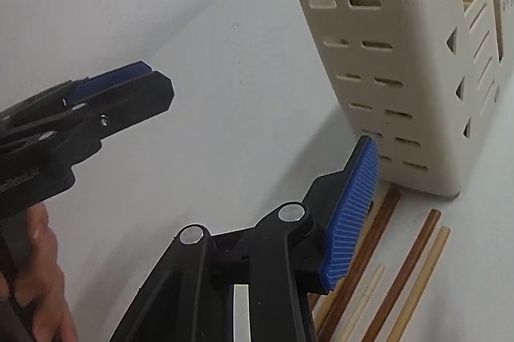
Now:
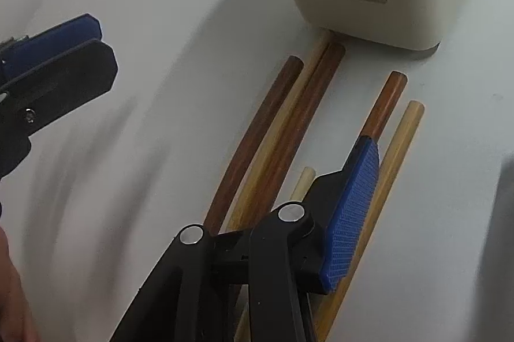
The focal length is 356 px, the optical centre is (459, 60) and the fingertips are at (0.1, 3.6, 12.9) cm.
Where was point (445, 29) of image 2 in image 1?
[464, 182]
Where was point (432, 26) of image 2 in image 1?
[455, 181]
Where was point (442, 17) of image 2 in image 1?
[461, 176]
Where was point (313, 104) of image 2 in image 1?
[380, 231]
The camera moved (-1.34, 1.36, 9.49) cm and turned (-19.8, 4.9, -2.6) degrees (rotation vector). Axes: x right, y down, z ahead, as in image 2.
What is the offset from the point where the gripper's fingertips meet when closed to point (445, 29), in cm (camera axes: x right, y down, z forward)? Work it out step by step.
Match in image 1: (464, 182)
Lens distortion: too large to triangulate
Depth ~ 16.2 cm
Right of the camera = (x - centre x) * depth / focal length = (445 - 459) * 16.2 / 356 = -0.6 cm
Down from the camera = (y - centre y) * depth / focal length = (29 - 60) * 16.2 / 356 = -1.4 cm
Offset = (right, down, depth) - fingertips = (-0.6, -1.4, 16.2) - (0.1, 3.6, 12.9) = (-0.7, -5.0, 3.3) cm
Would the fingertips close on that exact spot? no
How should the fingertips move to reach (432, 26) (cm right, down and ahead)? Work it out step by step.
Match in image 1: (455, 181)
Lens distortion: too large to triangulate
Depth ~ 14.6 cm
Right of the camera = (x - centre x) * depth / focal length = (432 - 459) * 14.6 / 356 = -1.1 cm
Down from the camera = (y - centre y) * depth / focal length = (26 - 60) * 14.6 / 356 = -1.4 cm
Offset = (right, down, depth) - fingertips = (-1.1, -1.4, 14.6) - (0.1, 3.6, 12.9) = (-1.2, -5.0, 1.7) cm
Would the fingertips close on that exact spot? no
